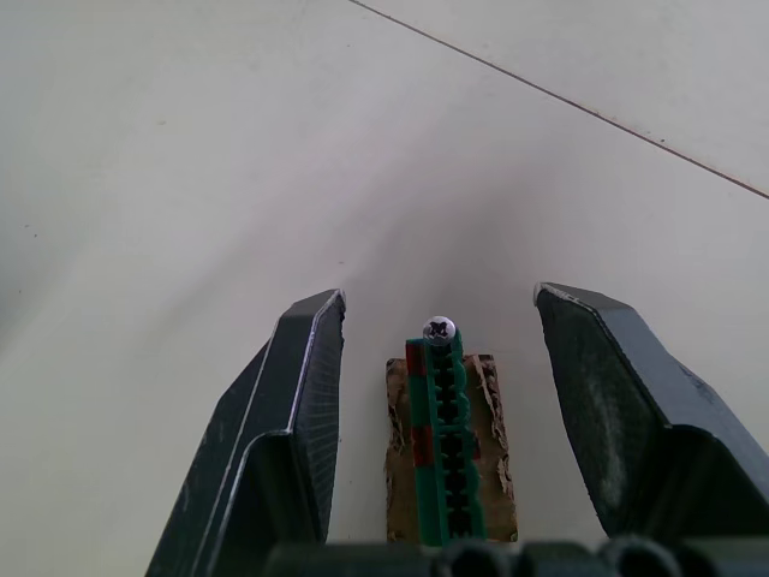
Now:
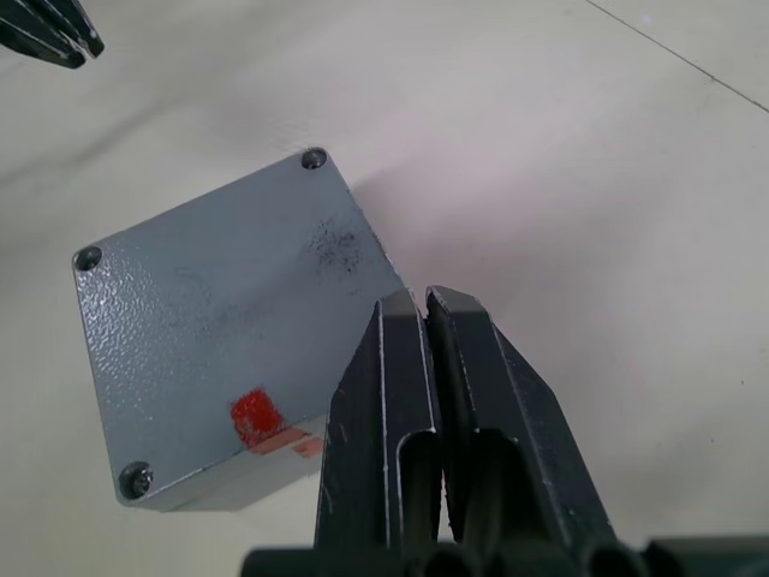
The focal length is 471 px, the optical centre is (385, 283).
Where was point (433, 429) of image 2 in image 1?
on the gripper
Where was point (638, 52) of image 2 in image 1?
out of view
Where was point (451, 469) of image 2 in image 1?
on the gripper
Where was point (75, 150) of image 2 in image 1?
out of view
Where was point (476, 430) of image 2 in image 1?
on the gripper
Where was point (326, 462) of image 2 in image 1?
on the gripper
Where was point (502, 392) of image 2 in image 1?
on the gripper
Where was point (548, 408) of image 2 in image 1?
on the gripper
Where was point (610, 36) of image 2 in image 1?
out of view
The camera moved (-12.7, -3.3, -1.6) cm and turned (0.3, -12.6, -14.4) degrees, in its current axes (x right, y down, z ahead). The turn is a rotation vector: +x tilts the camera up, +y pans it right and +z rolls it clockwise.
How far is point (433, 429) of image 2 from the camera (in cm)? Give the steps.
Match in image 1: it moves with the camera, so can't triangulate
Depth by eye ≈ 6.2 cm
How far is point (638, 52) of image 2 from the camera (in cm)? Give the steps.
Match in image 1: out of view, so can't triangulate
Depth by eye ≈ 20.4 cm
